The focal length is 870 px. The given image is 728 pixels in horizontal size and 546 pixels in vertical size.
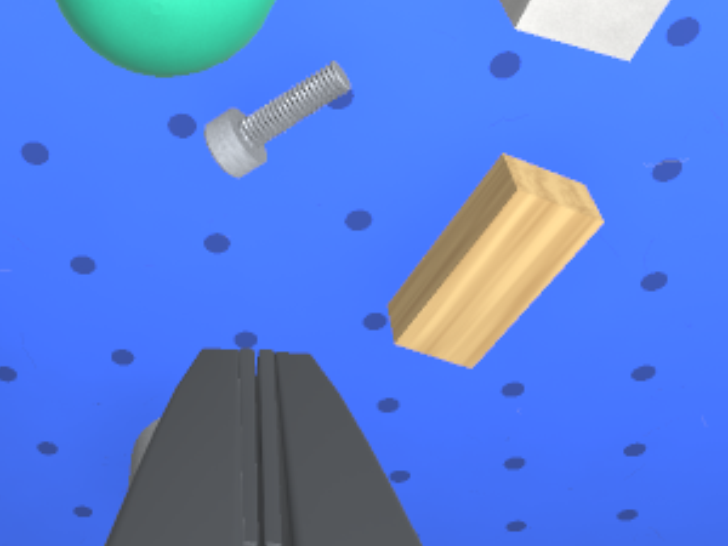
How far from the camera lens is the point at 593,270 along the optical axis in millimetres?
382

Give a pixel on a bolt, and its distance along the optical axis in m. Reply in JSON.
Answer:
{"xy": [248, 132], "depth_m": 0.299}

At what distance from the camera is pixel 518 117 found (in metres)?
0.327

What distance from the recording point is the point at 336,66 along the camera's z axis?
0.291 metres

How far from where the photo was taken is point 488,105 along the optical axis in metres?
0.322

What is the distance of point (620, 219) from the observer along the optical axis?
1.198ft

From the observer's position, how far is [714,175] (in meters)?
0.355

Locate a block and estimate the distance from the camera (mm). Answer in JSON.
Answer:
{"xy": [491, 260], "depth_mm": 341}

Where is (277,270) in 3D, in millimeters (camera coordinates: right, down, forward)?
(-36, -1, 364)

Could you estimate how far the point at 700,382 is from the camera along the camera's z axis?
1.432 feet

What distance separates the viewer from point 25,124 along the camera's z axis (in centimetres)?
30.3
